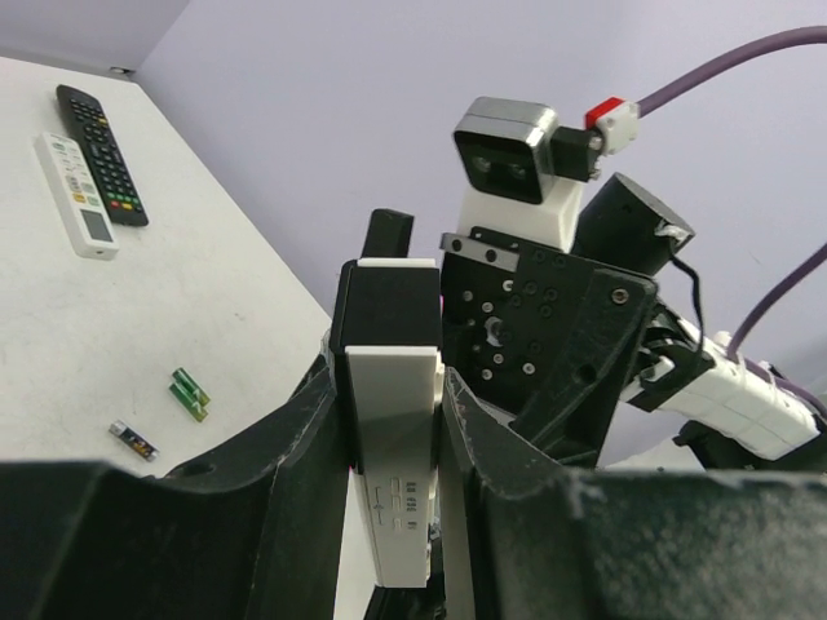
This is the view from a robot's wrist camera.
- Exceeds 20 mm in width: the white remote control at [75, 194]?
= Yes.
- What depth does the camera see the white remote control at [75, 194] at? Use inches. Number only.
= 19.4
